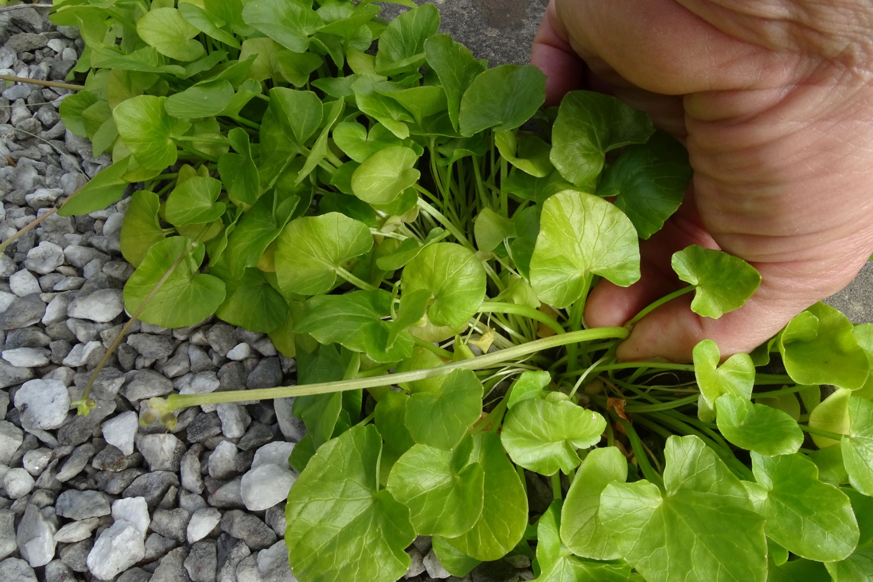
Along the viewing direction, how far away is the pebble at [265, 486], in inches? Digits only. 10
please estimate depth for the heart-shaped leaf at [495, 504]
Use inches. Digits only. 9
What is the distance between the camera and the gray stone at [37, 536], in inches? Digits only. 10
